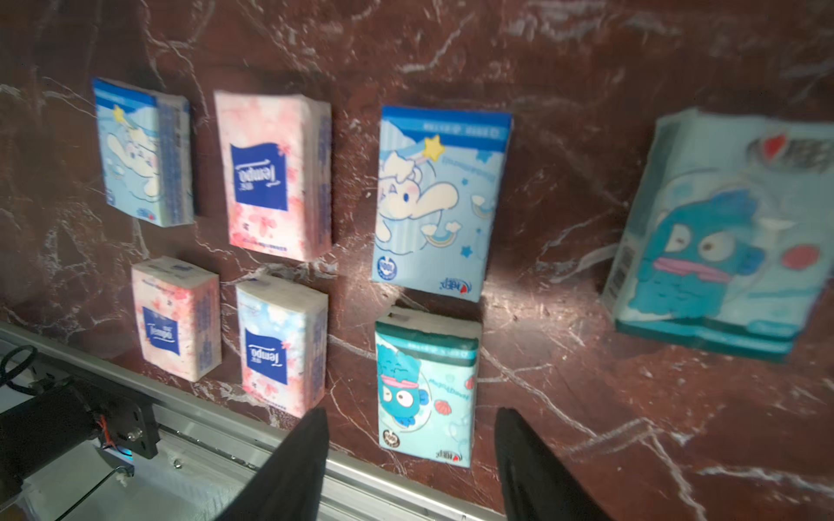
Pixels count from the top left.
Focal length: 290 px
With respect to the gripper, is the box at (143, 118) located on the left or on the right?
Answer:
left
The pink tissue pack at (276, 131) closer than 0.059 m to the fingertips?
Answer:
no
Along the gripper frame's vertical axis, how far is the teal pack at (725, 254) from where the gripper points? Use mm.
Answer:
up by 47 mm
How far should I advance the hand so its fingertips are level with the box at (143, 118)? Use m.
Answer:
0.115 m
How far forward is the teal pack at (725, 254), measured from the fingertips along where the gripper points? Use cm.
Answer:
2.2 cm
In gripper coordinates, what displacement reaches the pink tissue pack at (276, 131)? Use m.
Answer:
left by 0.063 m / up by 0.076 m / forward by 0.082 m
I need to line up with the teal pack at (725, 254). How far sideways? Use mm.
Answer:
right by 101 mm
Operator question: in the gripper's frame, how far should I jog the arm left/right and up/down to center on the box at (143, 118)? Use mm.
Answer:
left by 151 mm / up by 79 mm
